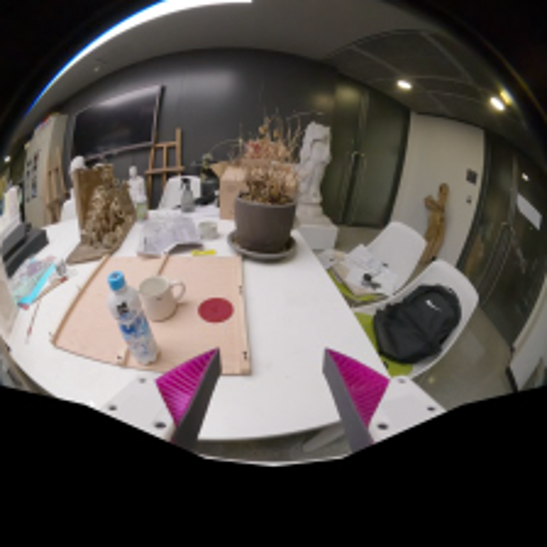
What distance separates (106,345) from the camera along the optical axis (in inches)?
14.06

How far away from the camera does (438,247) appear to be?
253.4 cm

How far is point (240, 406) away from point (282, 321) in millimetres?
248

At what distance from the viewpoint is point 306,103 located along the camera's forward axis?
85.20 inches

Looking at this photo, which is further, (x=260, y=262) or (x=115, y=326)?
(x=260, y=262)

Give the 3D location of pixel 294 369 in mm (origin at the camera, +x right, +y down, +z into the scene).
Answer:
(40, 202, 409)

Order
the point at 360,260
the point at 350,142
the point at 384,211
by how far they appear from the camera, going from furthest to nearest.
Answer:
the point at 384,211, the point at 350,142, the point at 360,260

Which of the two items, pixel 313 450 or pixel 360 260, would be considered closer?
pixel 313 450

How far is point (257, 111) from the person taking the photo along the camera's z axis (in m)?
2.10

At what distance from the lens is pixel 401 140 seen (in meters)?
2.78

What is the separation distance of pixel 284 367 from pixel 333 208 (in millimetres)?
3294

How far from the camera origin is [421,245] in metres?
1.08

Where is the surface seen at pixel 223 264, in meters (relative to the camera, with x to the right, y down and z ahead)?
(-0.175, -0.025, 0.711)

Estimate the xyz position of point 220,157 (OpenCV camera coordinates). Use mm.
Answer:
(-676, -1441, 2343)

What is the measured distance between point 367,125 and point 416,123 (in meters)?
1.14

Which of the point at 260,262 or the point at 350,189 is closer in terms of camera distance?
the point at 260,262

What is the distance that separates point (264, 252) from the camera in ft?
2.53

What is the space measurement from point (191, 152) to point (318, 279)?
241.9 centimetres

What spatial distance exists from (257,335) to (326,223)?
2153mm

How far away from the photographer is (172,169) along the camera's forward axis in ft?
7.00

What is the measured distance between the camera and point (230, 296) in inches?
22.73

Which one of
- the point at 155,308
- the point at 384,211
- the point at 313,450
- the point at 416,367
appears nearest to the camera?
the point at 155,308

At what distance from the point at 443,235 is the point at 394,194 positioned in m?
1.39
